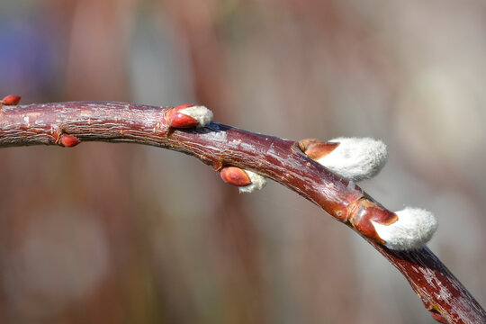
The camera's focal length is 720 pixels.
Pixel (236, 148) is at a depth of 114 millimetres.
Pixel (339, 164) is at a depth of 111 millimetres.
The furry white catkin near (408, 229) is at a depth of 100 millimetres.
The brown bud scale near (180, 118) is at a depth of 111 millimetres.
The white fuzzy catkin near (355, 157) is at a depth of 109 millimetres.
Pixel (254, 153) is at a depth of 113 millimetres.
